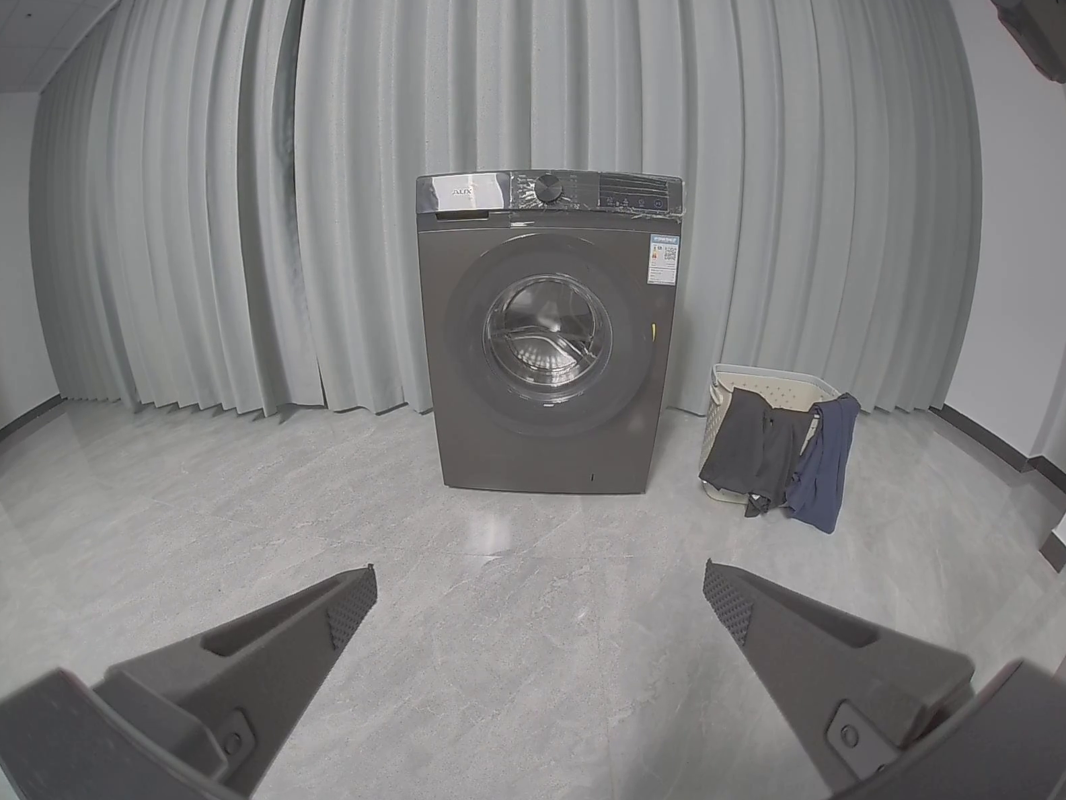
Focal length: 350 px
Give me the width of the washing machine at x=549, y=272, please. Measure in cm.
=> 58.1 cm
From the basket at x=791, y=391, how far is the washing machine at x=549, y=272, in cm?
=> 86.6 cm
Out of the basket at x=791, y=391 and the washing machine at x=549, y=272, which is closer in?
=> The washing machine
